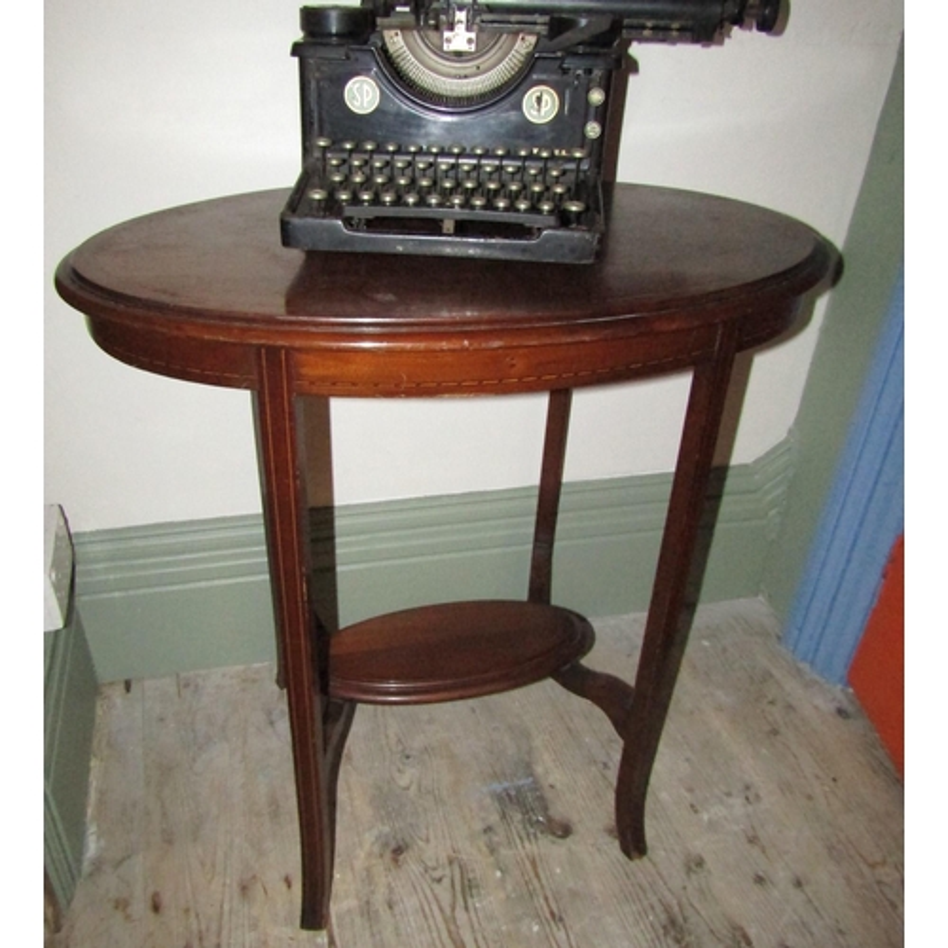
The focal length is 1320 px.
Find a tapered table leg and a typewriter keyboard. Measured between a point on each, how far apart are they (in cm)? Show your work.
Tapered table leg: pixel (296, 634), depth ≈ 121.7 cm
Typewriter keyboard: pixel (446, 184), depth ≈ 116.8 cm
Offset across the image ≈ 42.6 cm
Depth offset = 121.7 − 116.8 = 4.9 cm
Distance = √(offset across the image² + depth offset²) = √(42.6² + 4.9²) = 42.9 cm
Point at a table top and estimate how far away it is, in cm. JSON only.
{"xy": [438, 304], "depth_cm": 108.5}
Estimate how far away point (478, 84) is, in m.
1.25
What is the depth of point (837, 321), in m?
1.72
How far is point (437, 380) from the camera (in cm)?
108.7
